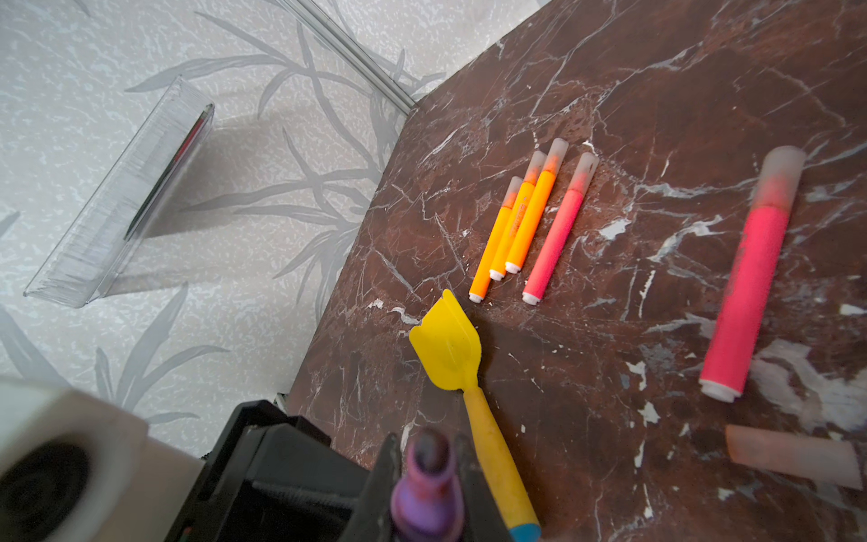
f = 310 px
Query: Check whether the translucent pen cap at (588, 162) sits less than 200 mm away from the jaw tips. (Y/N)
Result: N
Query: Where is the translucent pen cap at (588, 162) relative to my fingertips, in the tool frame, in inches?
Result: Shift 5.8 in right, 1.9 in up and 8.4 in forward.
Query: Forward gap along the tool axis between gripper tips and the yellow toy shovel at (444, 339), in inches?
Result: About 7.5 in, forward only.
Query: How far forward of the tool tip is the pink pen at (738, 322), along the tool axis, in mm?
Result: I'd say 64 mm.
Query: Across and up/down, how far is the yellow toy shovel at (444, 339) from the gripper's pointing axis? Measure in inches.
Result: Aligning the claw with the yellow toy shovel at (444, 339) in the gripper's frame takes 1.0 in right and 4.4 in down.
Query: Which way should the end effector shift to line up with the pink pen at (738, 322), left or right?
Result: Pretty sure it's right.
